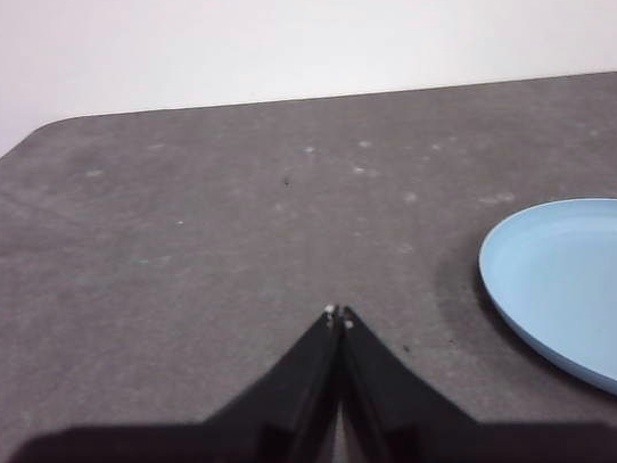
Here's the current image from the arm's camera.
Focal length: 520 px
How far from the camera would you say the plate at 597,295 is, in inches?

12.9

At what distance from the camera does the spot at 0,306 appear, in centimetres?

38.2

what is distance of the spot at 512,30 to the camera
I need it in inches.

28.8

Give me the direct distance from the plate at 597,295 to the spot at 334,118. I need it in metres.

0.426

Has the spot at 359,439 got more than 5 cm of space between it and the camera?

Yes

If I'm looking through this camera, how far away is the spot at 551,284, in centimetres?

34.0

